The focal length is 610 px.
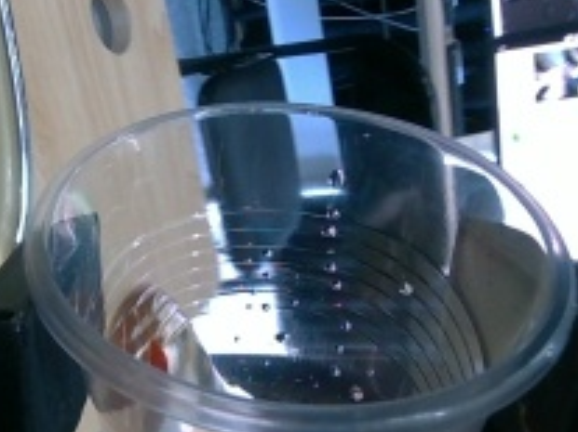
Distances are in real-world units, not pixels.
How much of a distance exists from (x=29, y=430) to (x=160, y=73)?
0.431 meters

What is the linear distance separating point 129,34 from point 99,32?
0.040 meters

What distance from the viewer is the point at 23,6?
328 mm

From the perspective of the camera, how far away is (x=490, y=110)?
75.07 inches

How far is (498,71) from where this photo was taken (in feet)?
6.101

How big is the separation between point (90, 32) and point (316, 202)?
1.039 feet

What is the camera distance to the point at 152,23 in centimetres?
46.4

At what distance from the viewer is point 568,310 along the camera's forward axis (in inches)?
3.03

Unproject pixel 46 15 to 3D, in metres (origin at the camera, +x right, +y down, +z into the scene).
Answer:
(-0.143, -0.119, 0.345)

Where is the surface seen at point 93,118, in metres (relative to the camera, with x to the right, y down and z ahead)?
(-0.128, -0.064, 0.385)

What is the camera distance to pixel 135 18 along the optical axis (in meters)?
0.441

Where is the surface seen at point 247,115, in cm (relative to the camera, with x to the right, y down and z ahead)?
(-0.8, -1.9, 11.5)

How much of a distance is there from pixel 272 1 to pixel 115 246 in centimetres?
185.9

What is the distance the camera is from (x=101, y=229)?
0.096m

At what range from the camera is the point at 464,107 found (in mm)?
1912

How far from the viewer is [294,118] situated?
11.7cm
